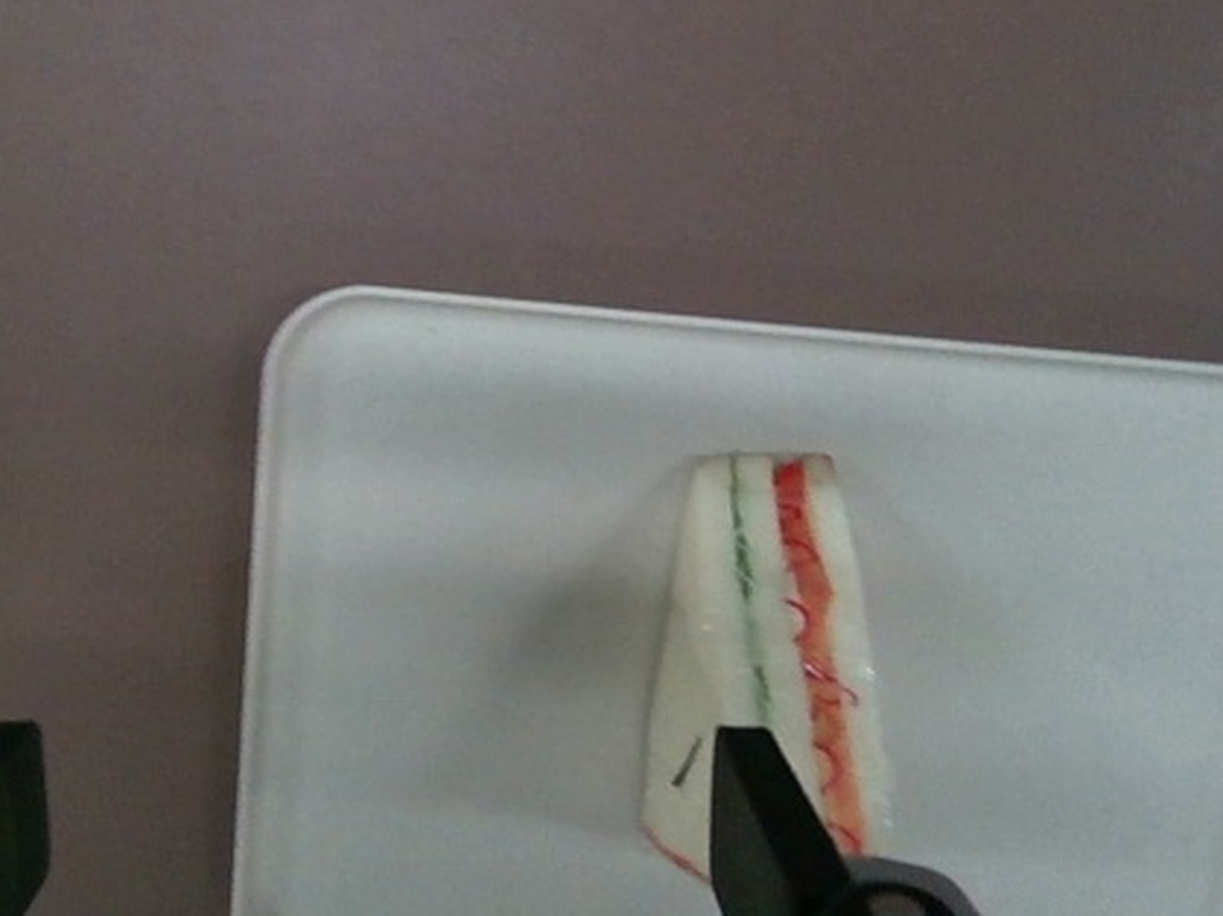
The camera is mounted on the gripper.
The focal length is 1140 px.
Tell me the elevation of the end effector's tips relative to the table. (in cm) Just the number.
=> 23.1
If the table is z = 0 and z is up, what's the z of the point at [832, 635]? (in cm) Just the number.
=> 5.0
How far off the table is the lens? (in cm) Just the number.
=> 38.4
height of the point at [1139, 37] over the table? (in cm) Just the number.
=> 0.0
